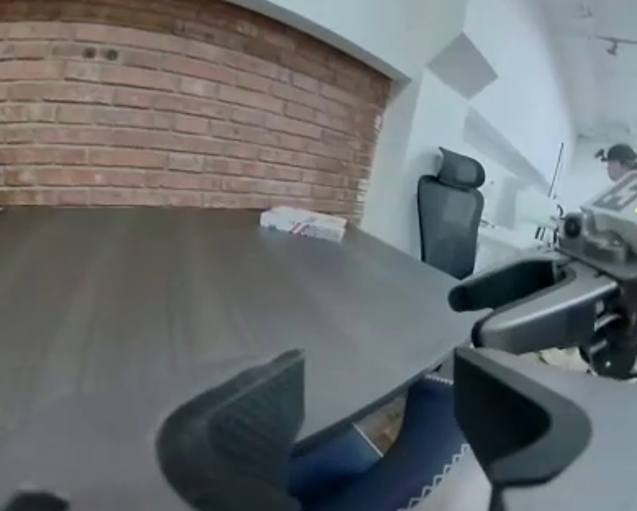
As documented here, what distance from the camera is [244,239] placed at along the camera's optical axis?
638mm

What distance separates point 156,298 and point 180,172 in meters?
0.530

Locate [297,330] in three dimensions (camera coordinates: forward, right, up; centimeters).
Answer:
(35.5, -3.2, -10.6)

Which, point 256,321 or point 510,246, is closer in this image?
point 256,321

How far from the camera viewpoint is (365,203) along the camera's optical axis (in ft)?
3.792

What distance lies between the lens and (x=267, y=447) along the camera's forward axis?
0.240 feet

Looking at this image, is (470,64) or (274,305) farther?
(470,64)

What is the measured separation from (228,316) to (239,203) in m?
0.601

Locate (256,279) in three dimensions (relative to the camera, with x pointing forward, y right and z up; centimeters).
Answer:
(47.0, -11.7, -4.5)

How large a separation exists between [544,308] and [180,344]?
363 mm

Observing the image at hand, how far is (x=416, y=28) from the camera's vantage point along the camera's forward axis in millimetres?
724

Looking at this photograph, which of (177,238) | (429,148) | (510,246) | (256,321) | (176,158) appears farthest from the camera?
(510,246)

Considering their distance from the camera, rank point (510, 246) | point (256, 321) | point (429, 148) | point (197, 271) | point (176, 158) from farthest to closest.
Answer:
point (510, 246), point (429, 148), point (176, 158), point (197, 271), point (256, 321)

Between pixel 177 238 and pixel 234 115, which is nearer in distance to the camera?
pixel 177 238

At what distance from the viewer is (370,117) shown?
98.0 centimetres

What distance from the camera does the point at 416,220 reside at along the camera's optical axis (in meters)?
1.086

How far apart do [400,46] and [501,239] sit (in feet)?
4.160

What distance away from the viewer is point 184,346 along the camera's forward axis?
0.293 meters

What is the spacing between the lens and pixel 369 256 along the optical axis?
2.185 feet

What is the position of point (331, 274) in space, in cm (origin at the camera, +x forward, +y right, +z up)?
(53.3, 2.7, -4.1)

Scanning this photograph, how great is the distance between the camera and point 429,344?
34.2 centimetres

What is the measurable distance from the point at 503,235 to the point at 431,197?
3.129 feet

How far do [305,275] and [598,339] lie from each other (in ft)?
1.526
